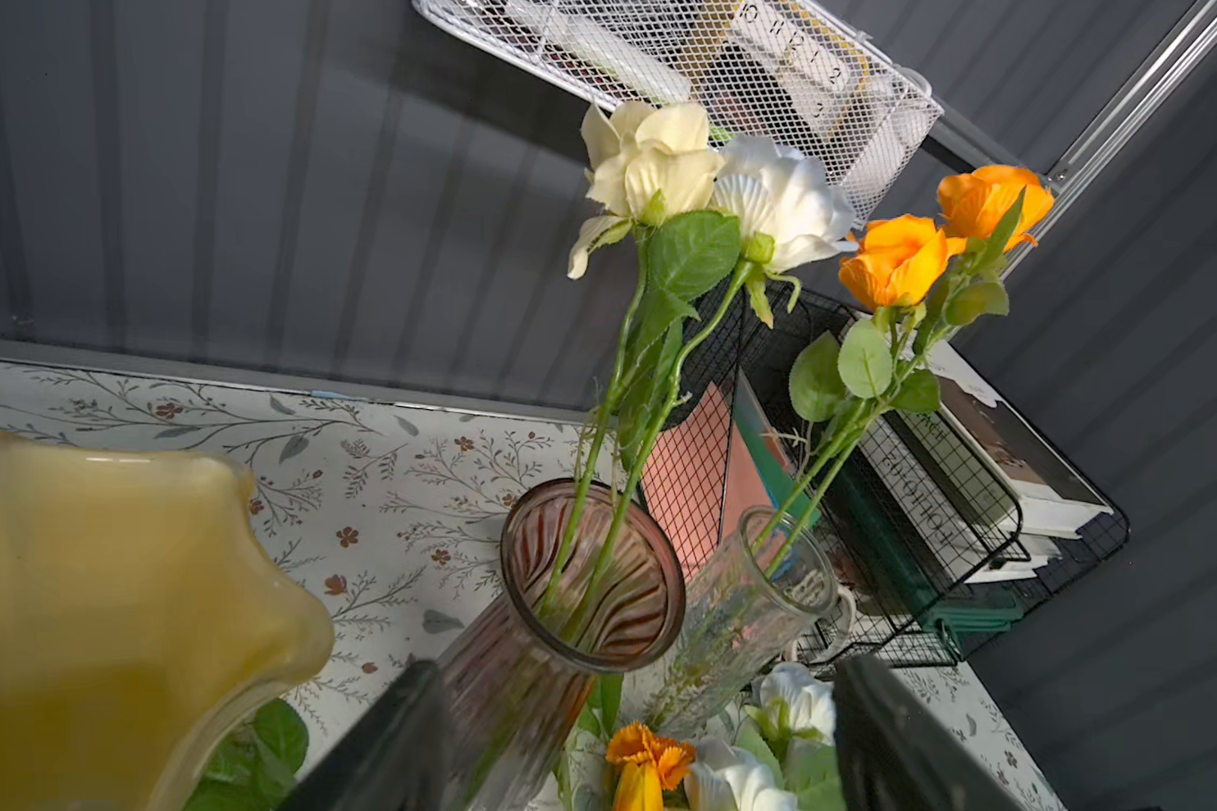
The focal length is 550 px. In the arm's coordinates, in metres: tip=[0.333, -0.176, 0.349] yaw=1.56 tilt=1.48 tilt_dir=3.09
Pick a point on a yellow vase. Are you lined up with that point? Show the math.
Yellow vase: at (44, 603)
Spot straight below the gripper: below the image
Offset right in the image ≈ -0.160 m
Offset up in the image ≈ 0.069 m
Image right, in the arm's axes = (cos(yaw), sin(yaw)) = (cos(1.56), sin(1.56)) = (0.011, 1.000)
Image up, in the arm's axes = (-sin(yaw), cos(yaw)) = (-1.000, 0.011)
Move = offset right × image right + offset up × image up = -0.160 × (0.011, 1.000) + 0.069 × (-1.000, 0.011) = (-0.071, -0.159) m
New position = tip + move = (0.333, -0.176) + (-0.071, -0.159) = (0.262, -0.335) m
Distance to move = √((-0.071)² + (-0.159)²) = 0.174 m
Lined up (within 0.02 m)? 0.174 ≥ 0.02, so no
